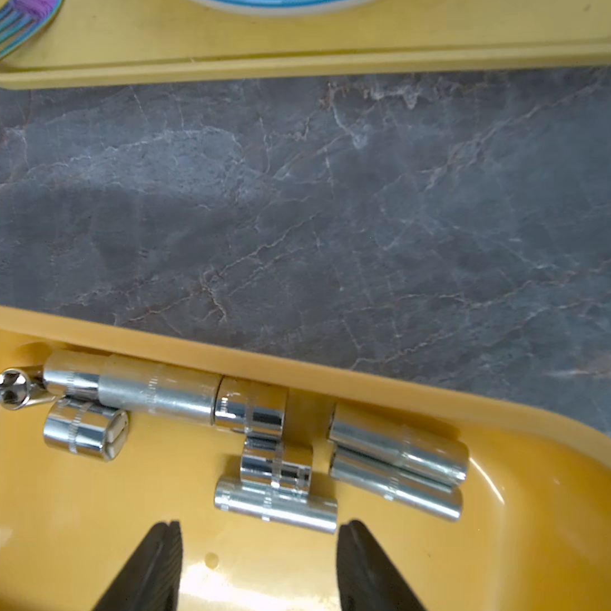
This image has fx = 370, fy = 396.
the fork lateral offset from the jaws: Left by 11.3 centimeters.
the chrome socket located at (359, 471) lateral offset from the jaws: Right by 3.6 centimeters.
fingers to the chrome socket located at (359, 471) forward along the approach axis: 3.7 centimeters.
